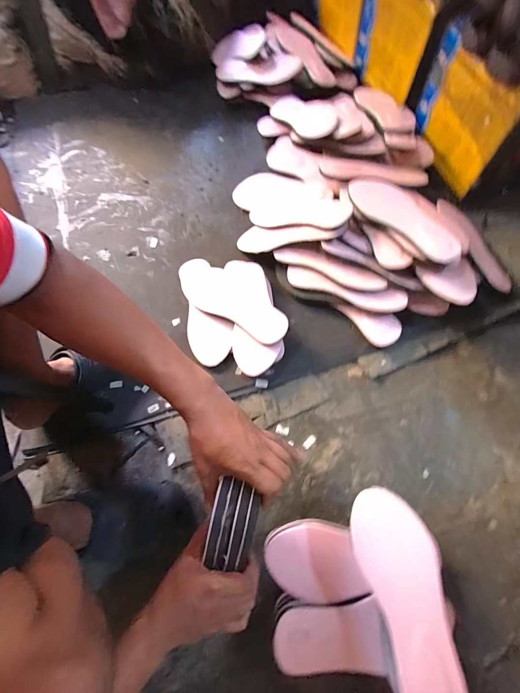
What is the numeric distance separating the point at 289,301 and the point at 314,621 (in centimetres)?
54.4

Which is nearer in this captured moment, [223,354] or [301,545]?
[301,545]

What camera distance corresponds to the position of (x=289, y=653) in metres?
0.369

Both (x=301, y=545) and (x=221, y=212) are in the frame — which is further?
(x=221, y=212)

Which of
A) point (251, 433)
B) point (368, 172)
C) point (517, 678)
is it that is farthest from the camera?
point (368, 172)

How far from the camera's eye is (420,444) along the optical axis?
0.528 meters

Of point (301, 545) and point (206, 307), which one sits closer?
point (301, 545)

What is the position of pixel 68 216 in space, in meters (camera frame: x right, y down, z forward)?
(-0.495, -0.334, 0.767)

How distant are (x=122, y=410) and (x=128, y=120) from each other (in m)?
0.892

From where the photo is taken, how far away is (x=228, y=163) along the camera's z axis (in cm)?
80.6

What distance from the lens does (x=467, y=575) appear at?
457 millimetres

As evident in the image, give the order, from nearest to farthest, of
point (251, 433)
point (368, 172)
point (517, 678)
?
point (251, 433)
point (517, 678)
point (368, 172)

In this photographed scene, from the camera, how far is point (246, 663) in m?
0.420

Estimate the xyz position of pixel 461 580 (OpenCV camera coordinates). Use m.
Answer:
(0.335, 0.390, 0.455)

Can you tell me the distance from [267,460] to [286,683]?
0.383m

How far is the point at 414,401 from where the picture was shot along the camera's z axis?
554mm

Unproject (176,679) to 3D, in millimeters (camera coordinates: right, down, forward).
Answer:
(-122, 497, 413)

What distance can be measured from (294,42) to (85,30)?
592 mm

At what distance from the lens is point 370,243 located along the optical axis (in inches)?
22.56

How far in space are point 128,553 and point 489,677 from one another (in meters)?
0.579

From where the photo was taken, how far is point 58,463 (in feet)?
1.747

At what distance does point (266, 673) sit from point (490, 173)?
1.013 metres

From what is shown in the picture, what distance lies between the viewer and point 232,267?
2.115ft
